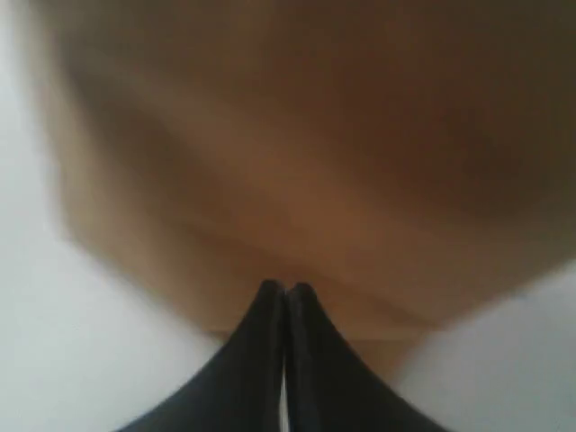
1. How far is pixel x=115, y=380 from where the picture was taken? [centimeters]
26 centimeters.
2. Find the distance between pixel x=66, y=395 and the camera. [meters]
0.25 meters, roughly.
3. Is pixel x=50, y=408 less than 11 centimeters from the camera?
Nope
